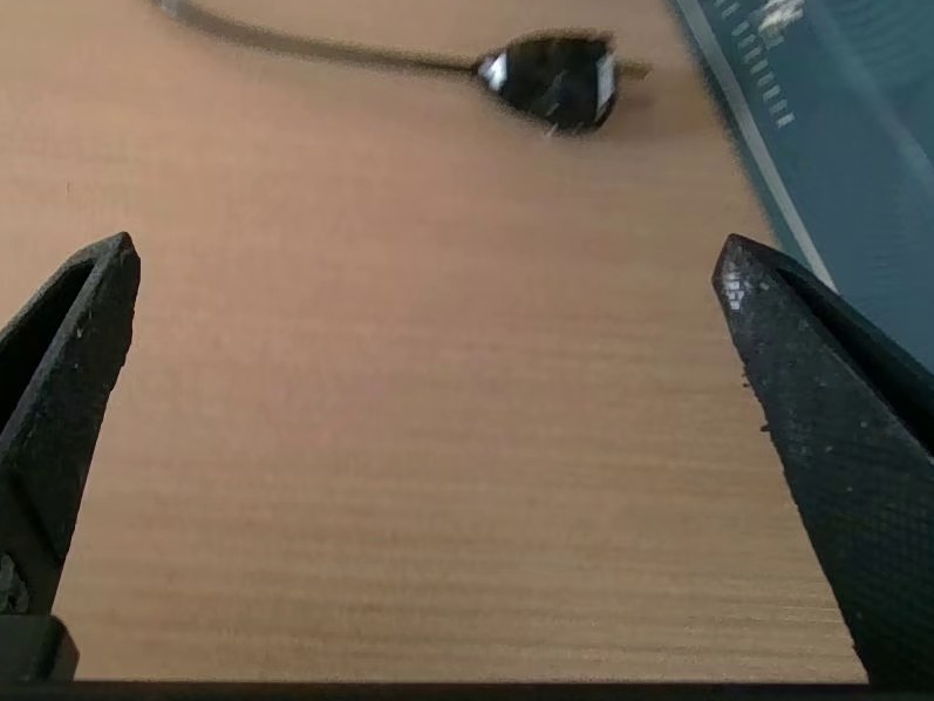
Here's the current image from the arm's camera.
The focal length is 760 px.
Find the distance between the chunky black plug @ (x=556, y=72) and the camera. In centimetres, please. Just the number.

25.8

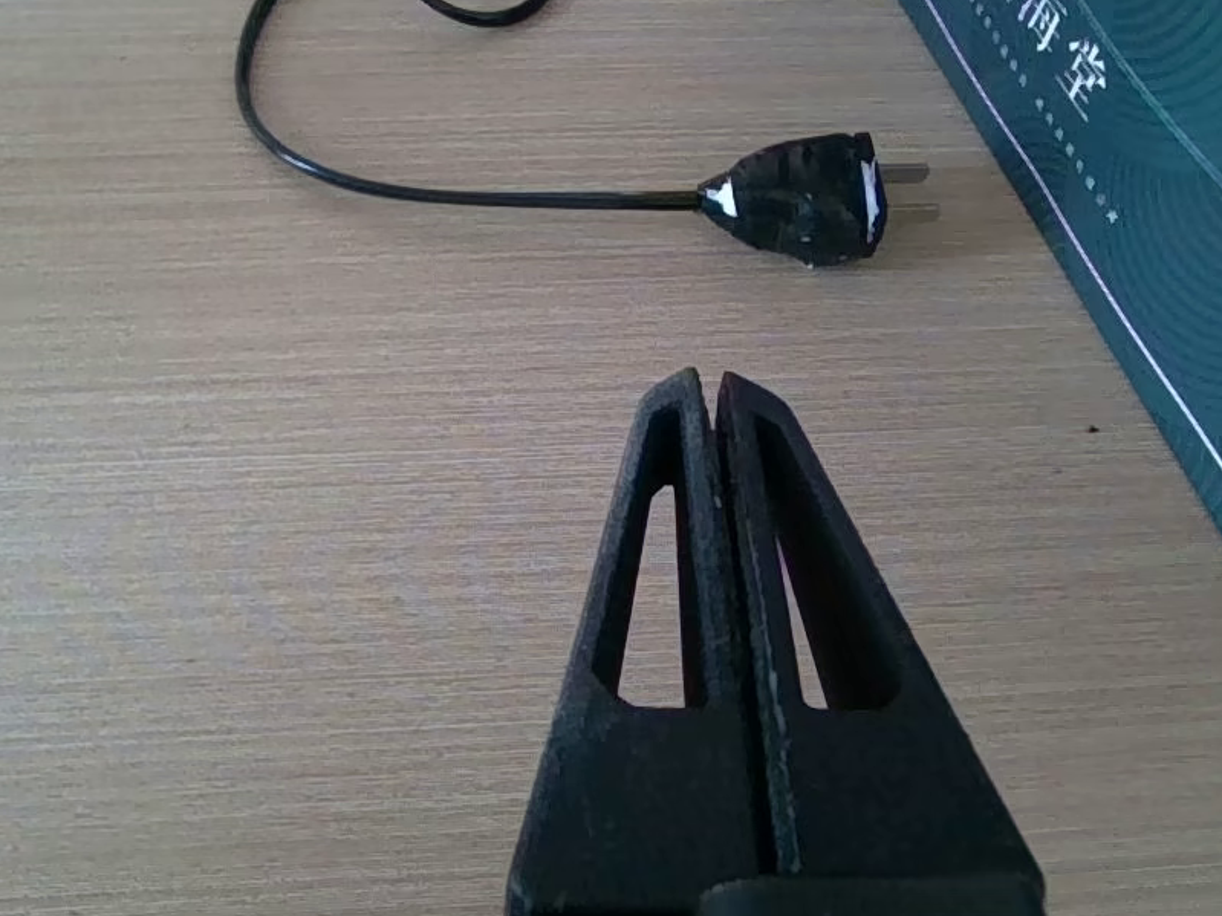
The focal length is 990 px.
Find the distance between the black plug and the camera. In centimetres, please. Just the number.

25.5

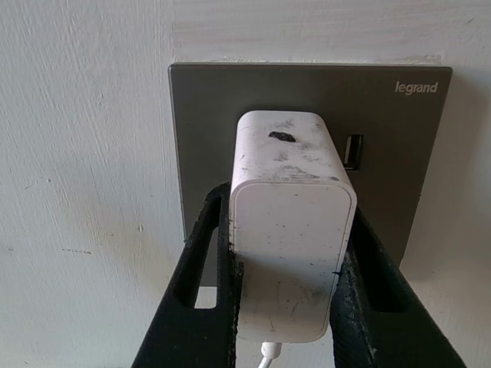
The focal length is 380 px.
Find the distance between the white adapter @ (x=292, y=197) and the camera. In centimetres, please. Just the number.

9.0

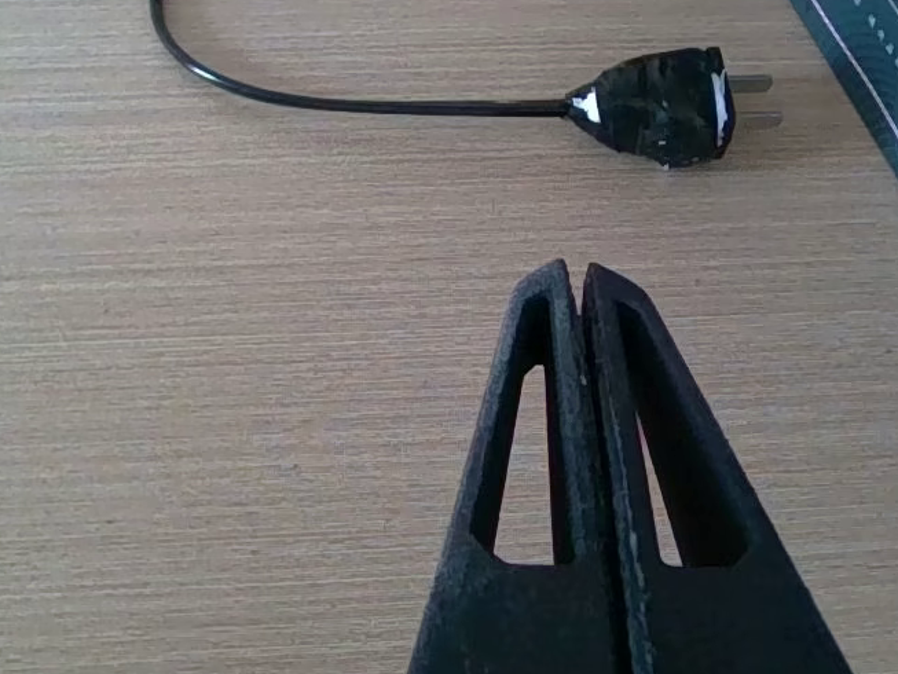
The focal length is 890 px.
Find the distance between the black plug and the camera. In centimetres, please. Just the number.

25.5

